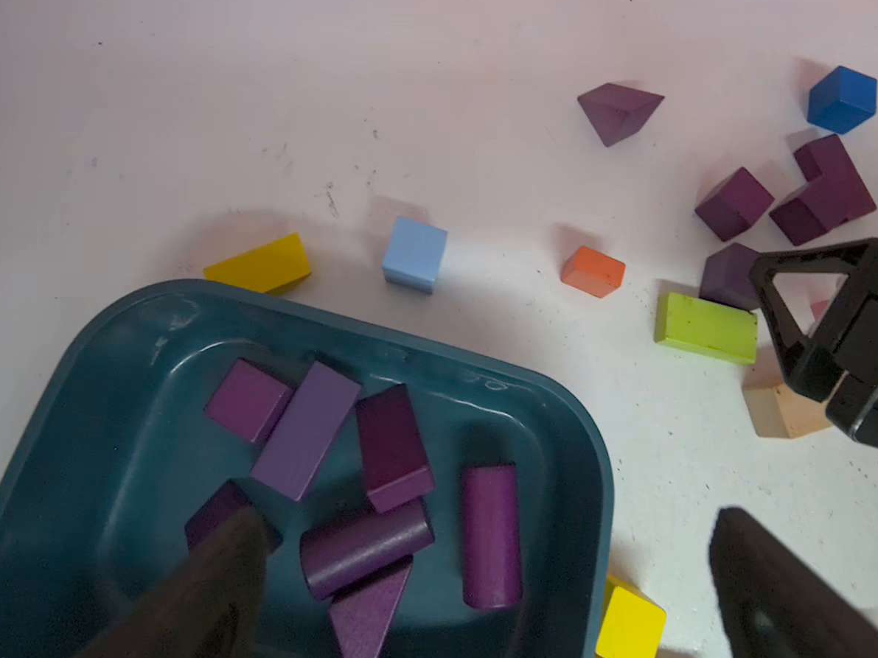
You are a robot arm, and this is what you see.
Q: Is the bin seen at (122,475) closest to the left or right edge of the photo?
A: left
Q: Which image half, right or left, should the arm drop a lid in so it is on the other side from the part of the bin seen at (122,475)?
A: right
